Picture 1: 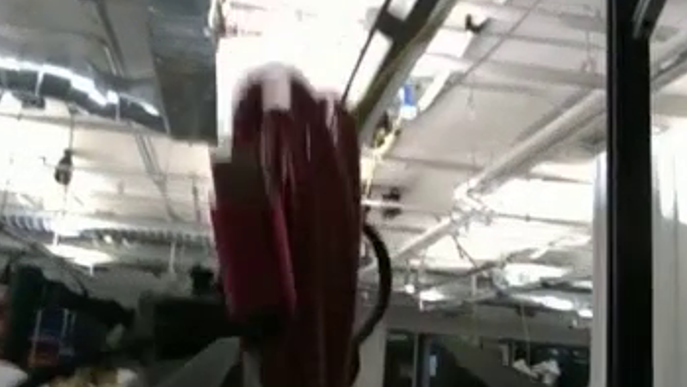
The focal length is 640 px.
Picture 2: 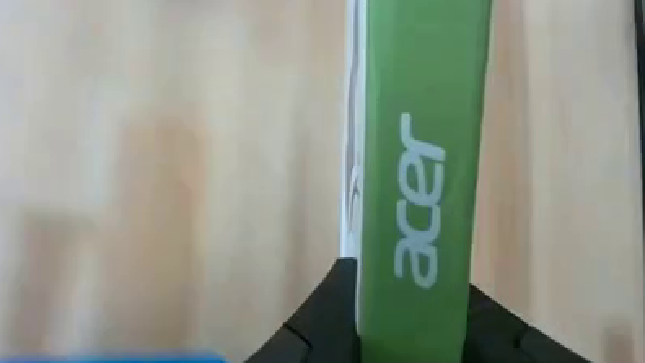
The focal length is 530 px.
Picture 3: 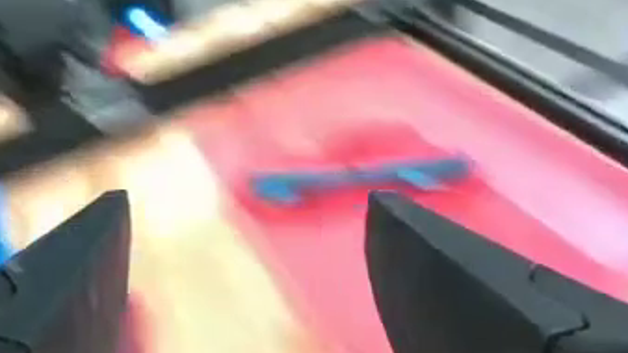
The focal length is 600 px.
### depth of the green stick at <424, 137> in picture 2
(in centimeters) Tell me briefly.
Maybe 6 centimeters.

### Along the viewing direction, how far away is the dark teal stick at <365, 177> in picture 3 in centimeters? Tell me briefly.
Looks like 47 centimeters.

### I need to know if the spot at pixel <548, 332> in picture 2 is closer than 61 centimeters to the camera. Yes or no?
yes

